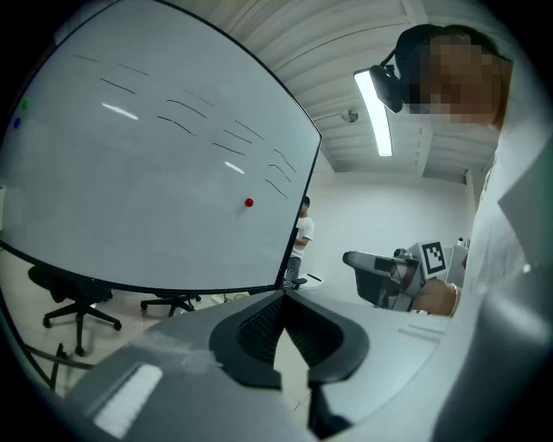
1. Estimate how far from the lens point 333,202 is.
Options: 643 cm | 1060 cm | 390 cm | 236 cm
236 cm
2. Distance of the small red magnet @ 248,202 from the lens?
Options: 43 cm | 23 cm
43 cm
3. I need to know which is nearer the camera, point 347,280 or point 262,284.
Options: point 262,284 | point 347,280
point 262,284
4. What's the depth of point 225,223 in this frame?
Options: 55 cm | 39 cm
39 cm
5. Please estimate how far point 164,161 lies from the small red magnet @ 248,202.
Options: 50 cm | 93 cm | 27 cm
27 cm
